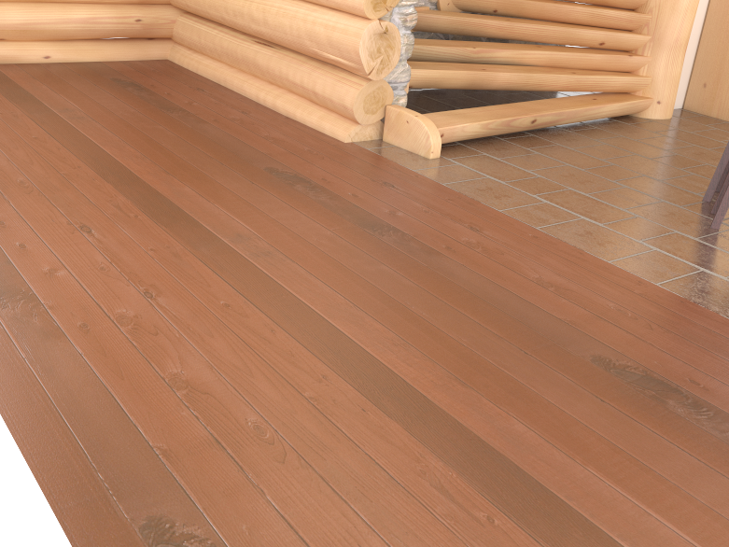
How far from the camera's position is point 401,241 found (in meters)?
4.39

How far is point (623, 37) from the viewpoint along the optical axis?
755 centimetres

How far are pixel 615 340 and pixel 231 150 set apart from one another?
119 inches

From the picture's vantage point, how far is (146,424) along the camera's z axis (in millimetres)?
2724

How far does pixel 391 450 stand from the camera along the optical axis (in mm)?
2727

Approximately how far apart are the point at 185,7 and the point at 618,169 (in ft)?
14.2

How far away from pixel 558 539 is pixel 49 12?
22.1ft

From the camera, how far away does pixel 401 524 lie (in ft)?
7.92

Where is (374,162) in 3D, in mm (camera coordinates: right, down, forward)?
(70, -757, 5640)

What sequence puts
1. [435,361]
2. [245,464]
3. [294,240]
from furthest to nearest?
1. [294,240]
2. [435,361]
3. [245,464]

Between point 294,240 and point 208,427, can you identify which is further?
point 294,240

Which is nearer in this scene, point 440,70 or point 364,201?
point 364,201

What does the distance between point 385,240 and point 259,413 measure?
1740mm

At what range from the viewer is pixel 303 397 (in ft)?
9.70

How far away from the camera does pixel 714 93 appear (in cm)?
811

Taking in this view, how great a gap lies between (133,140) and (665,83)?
4960 mm

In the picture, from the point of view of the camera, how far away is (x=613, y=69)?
7638 mm

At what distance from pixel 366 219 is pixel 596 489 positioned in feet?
7.65

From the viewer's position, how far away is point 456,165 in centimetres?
577

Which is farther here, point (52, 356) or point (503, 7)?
point (503, 7)

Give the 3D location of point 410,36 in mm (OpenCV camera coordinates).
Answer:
(336, -1737, 6027)

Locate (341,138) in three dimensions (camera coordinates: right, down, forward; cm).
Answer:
(-17, -99, 605)

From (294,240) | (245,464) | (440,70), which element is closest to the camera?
(245,464)
